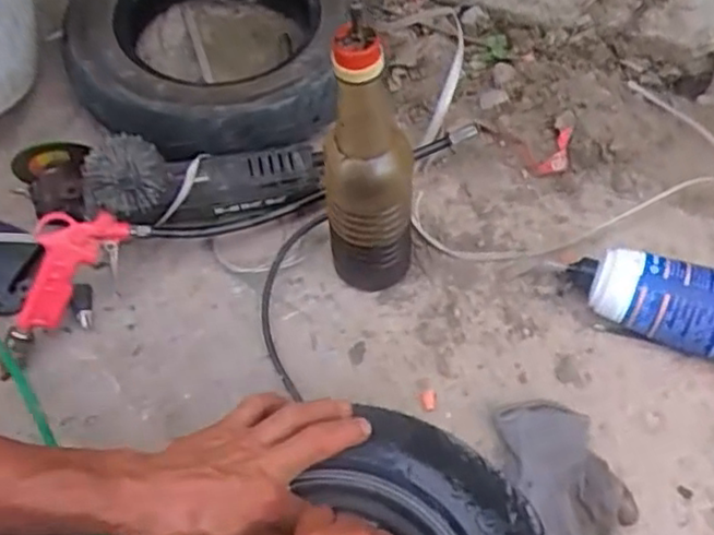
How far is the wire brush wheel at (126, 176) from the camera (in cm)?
69.0
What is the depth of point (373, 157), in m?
0.570
